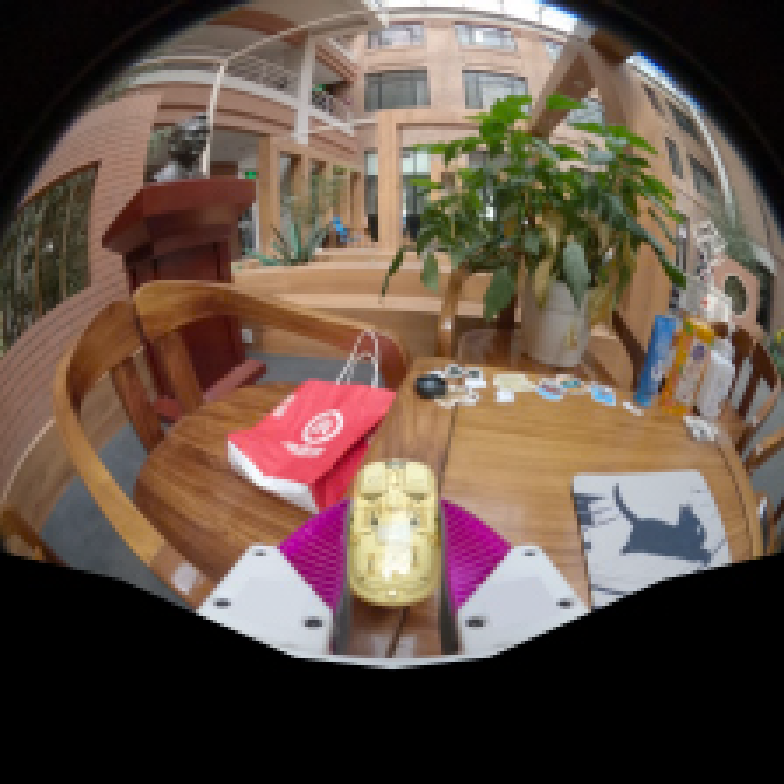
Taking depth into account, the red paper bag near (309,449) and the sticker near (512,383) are 36.0 cm apart.
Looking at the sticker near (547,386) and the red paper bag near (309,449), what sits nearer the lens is the sticker.
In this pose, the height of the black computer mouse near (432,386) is 2.3 cm.
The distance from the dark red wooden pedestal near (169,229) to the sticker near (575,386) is 137.1 cm.
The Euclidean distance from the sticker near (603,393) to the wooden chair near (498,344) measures 62.0 cm.
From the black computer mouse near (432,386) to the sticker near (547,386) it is 19.8 cm.
